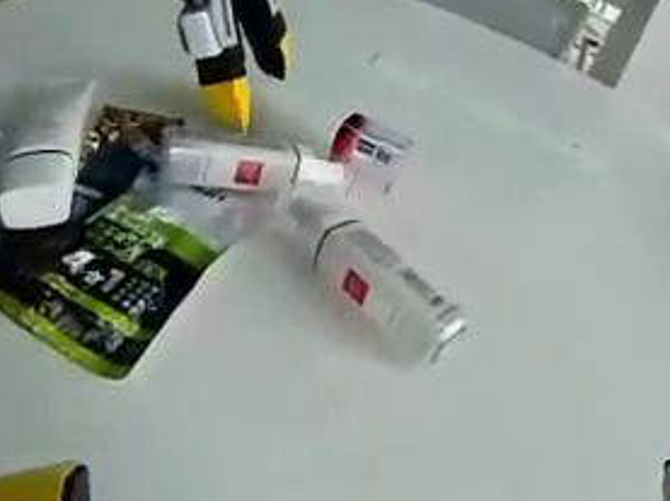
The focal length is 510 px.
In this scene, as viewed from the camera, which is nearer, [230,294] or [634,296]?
[230,294]

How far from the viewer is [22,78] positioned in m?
0.349

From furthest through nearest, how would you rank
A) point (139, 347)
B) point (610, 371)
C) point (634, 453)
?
1. point (610, 371)
2. point (634, 453)
3. point (139, 347)

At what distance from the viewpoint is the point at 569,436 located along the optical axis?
0.225 m

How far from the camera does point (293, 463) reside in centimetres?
18.4

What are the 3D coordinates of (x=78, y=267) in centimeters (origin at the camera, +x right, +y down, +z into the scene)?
(-12.4, 0.8, 22.4)

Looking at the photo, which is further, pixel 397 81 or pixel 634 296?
pixel 397 81

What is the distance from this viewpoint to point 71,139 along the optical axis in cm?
26.1

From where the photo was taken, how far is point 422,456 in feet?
0.655

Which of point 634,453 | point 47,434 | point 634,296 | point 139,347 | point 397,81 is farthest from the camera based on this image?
point 397,81

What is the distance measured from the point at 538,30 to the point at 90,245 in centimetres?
122.9

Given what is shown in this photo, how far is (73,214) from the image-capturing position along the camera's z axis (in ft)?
0.815

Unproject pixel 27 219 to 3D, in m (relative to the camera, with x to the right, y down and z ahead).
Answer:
(-0.157, -0.015, 0.225)

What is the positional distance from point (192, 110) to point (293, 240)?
159 millimetres

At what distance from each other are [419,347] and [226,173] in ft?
0.478

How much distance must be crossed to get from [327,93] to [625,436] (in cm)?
38.2

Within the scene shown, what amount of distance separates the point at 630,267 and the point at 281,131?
1.007ft

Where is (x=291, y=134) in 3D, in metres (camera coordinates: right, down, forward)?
(-0.034, -0.089, 0.384)

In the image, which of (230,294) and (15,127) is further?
(15,127)

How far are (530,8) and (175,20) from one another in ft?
3.222

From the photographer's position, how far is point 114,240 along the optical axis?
243 millimetres

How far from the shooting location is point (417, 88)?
54.9cm

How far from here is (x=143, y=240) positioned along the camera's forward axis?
24.9cm
